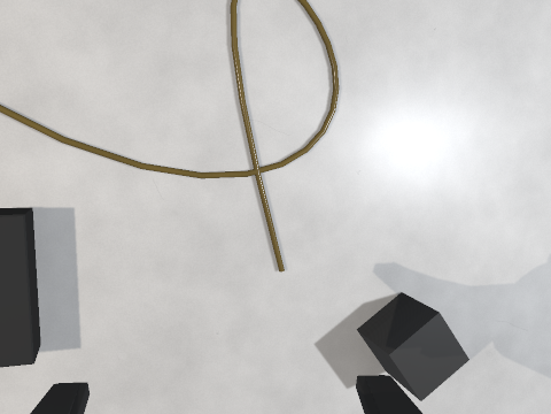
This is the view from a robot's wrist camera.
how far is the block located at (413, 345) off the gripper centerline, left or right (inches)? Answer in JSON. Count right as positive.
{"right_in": 4.3}
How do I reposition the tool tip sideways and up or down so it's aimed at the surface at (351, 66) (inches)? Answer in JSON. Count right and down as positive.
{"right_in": 3.1, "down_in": -1.8}
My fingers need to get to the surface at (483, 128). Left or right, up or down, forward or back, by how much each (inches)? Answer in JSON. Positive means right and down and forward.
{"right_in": 6.7, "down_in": -0.2, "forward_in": 8.3}
